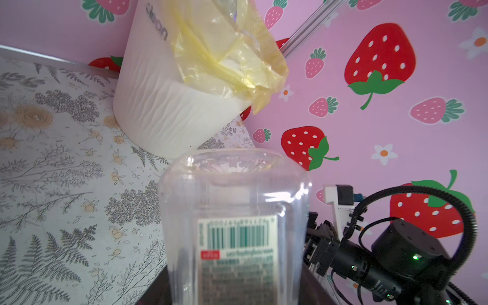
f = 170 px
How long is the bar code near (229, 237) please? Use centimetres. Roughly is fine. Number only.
2
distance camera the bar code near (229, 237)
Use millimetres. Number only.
57
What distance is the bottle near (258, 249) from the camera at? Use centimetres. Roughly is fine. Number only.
6
